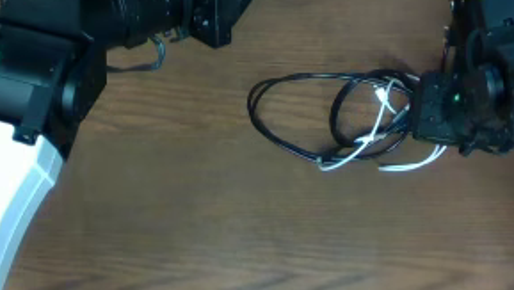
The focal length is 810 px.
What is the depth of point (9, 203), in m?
0.436
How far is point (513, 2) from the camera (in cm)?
67.9
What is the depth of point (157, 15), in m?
0.539
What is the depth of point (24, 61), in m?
0.448
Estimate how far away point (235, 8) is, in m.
0.588
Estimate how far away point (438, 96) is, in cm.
79.4
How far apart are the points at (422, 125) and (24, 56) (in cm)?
45.3
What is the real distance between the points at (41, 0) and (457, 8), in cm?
39.2
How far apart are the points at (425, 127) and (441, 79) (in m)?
0.051
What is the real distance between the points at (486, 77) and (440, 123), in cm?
16.6
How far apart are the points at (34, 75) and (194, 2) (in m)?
0.150
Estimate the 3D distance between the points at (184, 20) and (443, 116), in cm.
33.5
